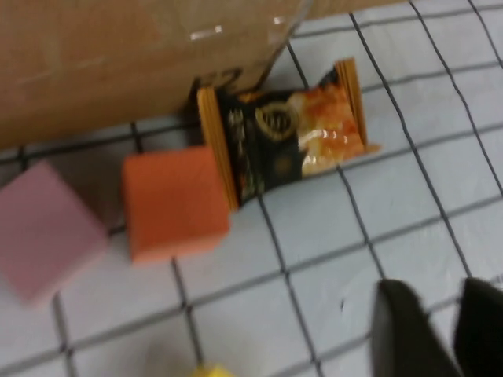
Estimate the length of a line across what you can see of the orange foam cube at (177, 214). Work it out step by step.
Real size: about 4.7 cm
Edges: (168, 151), (183, 255)
Size in the image = sqrt((183 - 168)^2 + (255 - 151)^2) = 105 px
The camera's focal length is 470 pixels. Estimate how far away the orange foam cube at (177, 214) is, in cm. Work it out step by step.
Depth = focal length * real size / size in the image = 470 * 4.7 / 105 = 21.0 cm
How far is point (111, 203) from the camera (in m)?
0.218
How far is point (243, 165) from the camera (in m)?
0.235
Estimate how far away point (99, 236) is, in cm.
19.1
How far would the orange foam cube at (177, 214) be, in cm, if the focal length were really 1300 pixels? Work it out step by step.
Depth = focal length * real size / size in the image = 1300 * 4.7 / 105 = 58.2 cm
